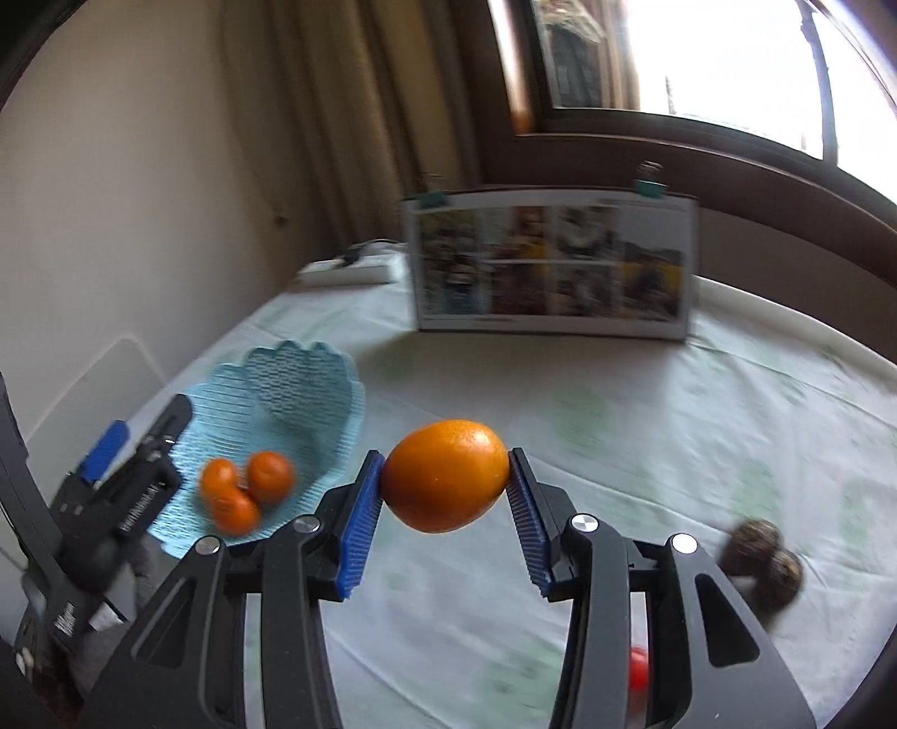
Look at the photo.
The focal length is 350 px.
**Question:** Tell me the move, in the camera's own directions (left/right, up/down, forward/back), that brings the blue basket at [294, 401] to where the smooth orange fruit at [443, 476] is.
**Answer:** right by 0.141 m / down by 0.003 m / back by 0.198 m

**Question:** With an aperture of 0.03 m, is the gripper too narrow for the smooth orange fruit at [443, 476]?
**Answer:** yes

